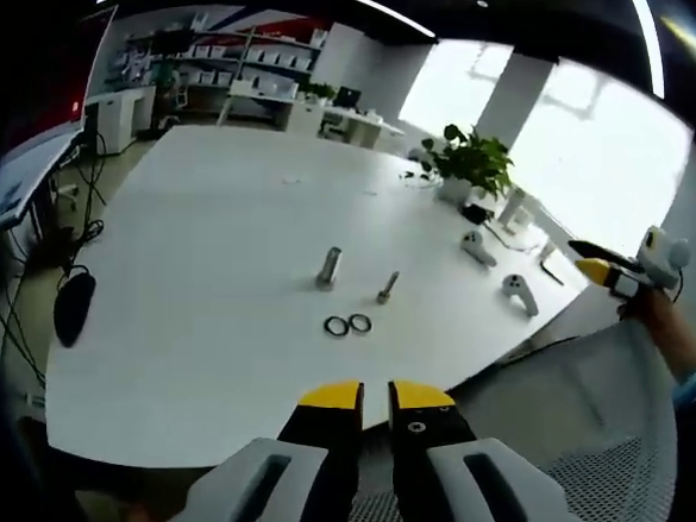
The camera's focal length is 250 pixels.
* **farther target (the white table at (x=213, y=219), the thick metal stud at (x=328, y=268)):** the white table
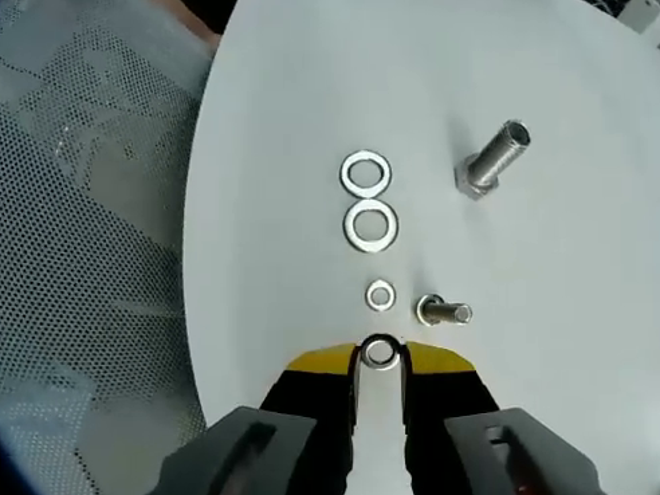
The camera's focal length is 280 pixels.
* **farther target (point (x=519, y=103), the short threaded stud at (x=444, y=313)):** point (x=519, y=103)
